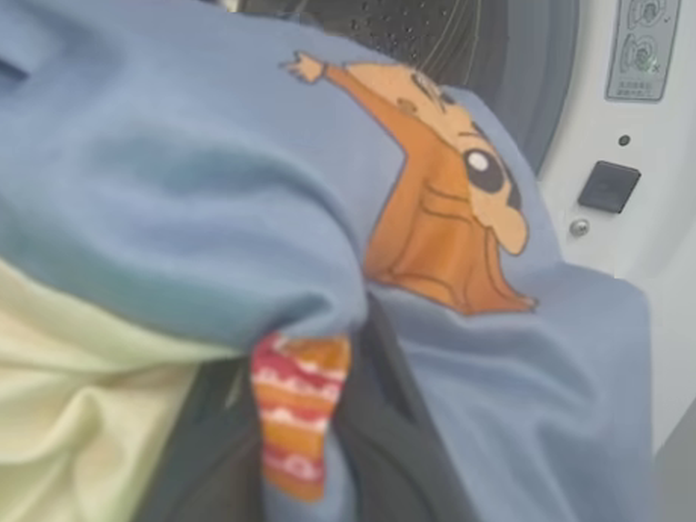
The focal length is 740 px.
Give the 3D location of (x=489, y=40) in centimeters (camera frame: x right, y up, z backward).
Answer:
(5.8, 9.0, -30.0)

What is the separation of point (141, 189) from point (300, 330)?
0.022 m

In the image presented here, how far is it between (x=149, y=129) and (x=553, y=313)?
2.32 inches

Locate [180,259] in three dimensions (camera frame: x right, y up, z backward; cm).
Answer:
(-1.7, 0.0, -7.7)

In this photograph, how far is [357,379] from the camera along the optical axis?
0.270ft

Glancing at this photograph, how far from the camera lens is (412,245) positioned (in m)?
0.097

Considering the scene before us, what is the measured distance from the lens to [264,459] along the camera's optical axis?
76 mm

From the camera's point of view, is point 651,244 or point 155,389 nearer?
point 155,389

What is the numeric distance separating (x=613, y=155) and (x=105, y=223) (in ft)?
0.937

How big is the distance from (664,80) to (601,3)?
0.047 metres

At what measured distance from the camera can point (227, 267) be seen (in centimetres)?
7.7

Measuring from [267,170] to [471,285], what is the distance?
3.5 cm

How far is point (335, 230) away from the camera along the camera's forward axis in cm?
8.2

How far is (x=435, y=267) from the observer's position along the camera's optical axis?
0.322ft

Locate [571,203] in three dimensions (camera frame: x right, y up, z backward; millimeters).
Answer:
(99, 26, -334)

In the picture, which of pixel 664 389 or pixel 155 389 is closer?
pixel 155 389

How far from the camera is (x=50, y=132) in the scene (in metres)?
0.077

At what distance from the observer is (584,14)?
0.284 meters

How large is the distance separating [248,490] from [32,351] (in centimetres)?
2.9

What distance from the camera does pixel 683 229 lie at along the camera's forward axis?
13.10 inches
